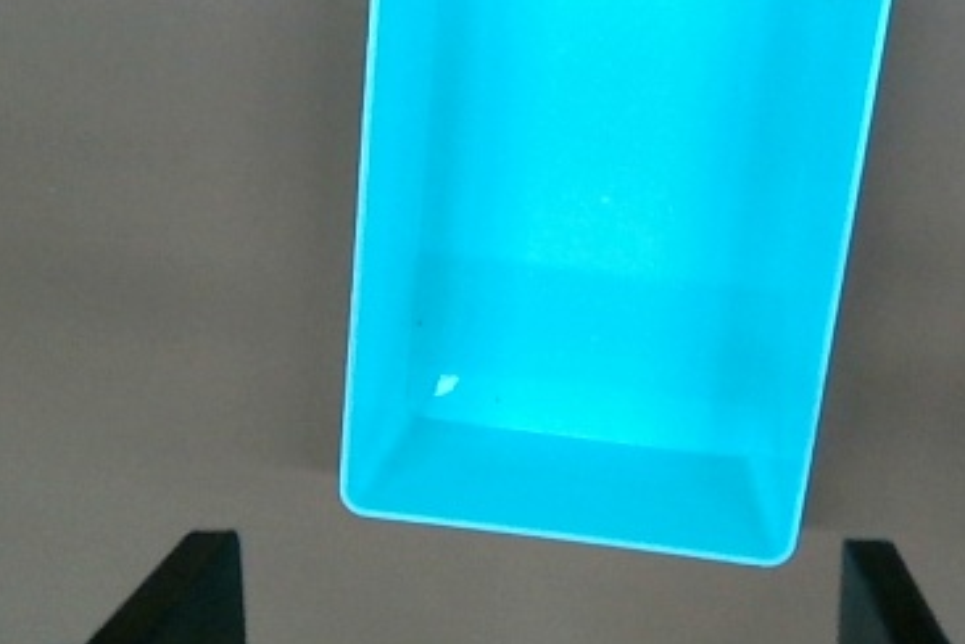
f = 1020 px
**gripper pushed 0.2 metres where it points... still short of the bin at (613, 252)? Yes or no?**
Yes.

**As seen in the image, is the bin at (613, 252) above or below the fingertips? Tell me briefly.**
The bin at (613, 252) appears above the fingertips in the image.

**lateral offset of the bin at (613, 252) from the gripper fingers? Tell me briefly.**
I'd say 0.012 metres to the right.

